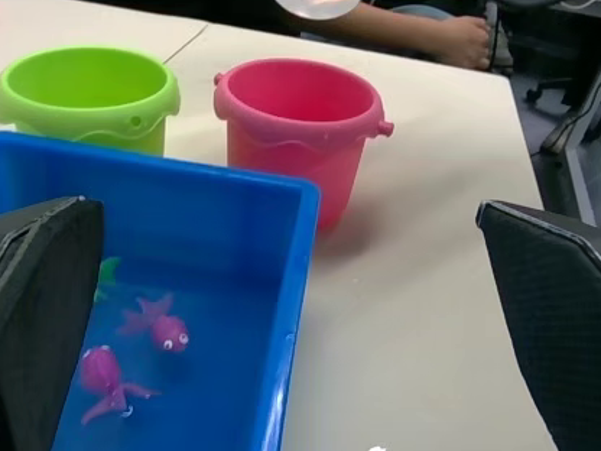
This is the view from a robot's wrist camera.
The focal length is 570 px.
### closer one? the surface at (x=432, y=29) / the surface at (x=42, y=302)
surface at (x=42, y=302)

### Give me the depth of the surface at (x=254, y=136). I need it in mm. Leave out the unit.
351

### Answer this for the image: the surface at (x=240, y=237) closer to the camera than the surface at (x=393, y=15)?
yes

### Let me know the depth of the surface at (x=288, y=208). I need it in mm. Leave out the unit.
307

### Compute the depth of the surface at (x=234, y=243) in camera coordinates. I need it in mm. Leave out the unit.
319

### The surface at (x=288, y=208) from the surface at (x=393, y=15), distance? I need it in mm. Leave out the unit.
794

